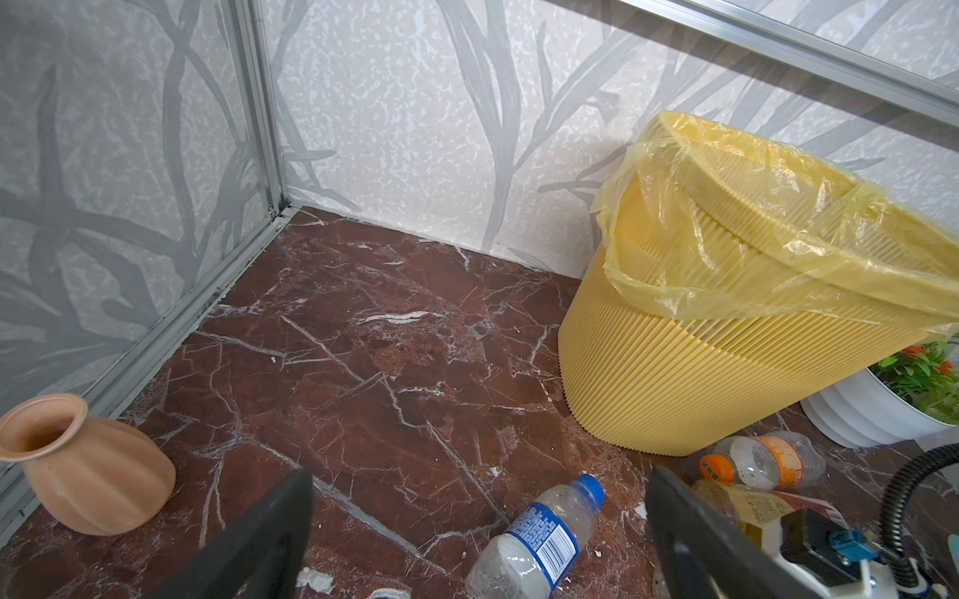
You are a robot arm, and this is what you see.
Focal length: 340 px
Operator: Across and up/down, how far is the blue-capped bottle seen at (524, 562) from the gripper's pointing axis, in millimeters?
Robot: 40 millimeters right, 211 millimeters down.
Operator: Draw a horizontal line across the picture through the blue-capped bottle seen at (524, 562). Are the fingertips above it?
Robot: Yes.
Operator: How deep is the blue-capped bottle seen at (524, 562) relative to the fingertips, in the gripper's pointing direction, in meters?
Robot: 0.091 meters.
